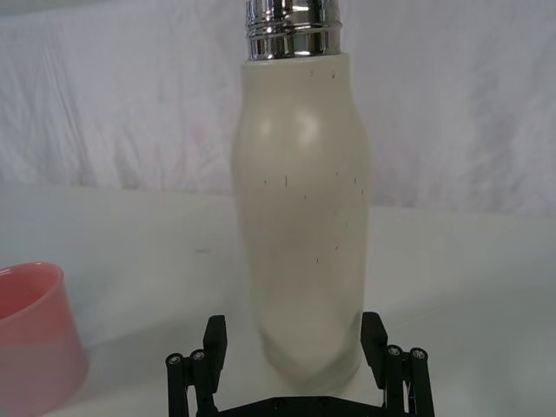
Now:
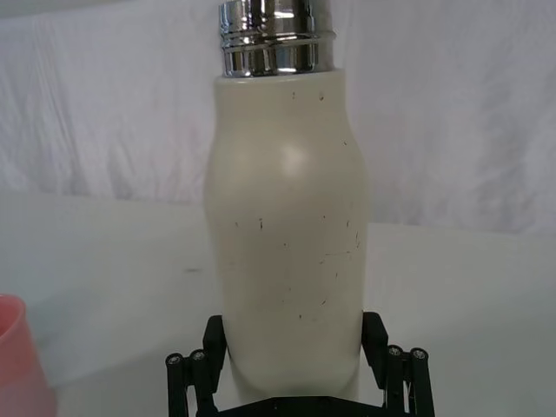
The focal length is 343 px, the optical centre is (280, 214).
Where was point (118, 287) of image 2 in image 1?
[134, 266]
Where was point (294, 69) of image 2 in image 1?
[309, 53]
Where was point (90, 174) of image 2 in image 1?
[98, 165]
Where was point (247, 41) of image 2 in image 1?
[269, 30]
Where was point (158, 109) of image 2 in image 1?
[164, 102]
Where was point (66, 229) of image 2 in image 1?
[79, 217]
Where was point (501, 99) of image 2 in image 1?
[490, 86]
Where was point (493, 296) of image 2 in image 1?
[481, 267]
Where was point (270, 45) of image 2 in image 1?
[288, 33]
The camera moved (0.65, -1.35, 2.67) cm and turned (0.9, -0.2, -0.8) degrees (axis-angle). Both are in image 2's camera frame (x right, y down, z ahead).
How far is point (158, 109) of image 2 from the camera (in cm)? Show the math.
Match in image 1: (164, 102)
Lens distortion: small
Without the rotation = (164, 102) rotated by (-0.9, 0.2, 0.8) degrees = (167, 106)
Parallax in x = 167 - 158 = 9 px, too small to triangulate
Estimated depth ≈ 56.8 cm
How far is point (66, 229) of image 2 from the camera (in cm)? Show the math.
Match in image 1: (79, 217)
Lens distortion: small
Without the rotation = (79, 217) rotated by (-0.9, 0.2, 0.8) degrees = (81, 220)
Parallax in x = 81 - 66 = 15 px
Pixels from centre = 81 - 280 = -199 px
Depth = (focal length * move right - pixels from centre * move ahead) / parallax = (343 * 0.65 - (-199) * 2.67) / 15 = (222.95 - (-531.33)) / 15 = 754.28 / 15 = 50.3 cm
